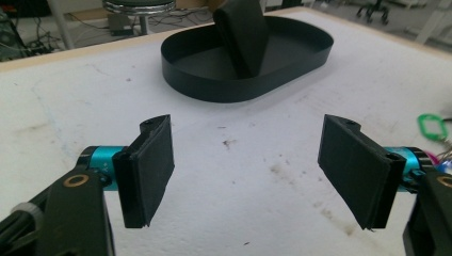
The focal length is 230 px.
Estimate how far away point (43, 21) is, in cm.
176.7
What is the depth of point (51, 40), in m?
1.559
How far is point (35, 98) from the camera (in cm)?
24.5
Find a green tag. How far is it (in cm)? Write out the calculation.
Pixel: (432, 126)
Opposite edges: (420, 127), (445, 127)
Size in pixels = 445 − 420 = 25 px
Actual size ≈ 2.8 cm
Distance = focal length × actual size / size in pixels = 230 × 2.8 / 25 = 25.8 cm
